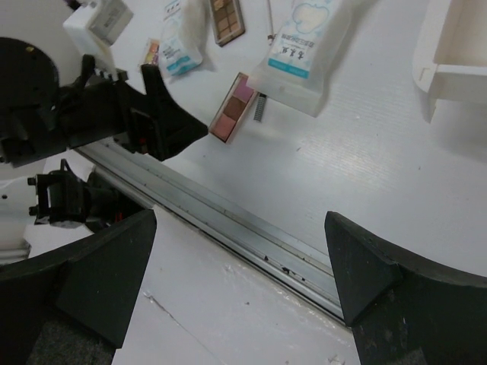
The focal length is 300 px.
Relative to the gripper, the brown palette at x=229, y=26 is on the left.
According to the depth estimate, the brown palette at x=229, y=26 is 48 cm from the camera.
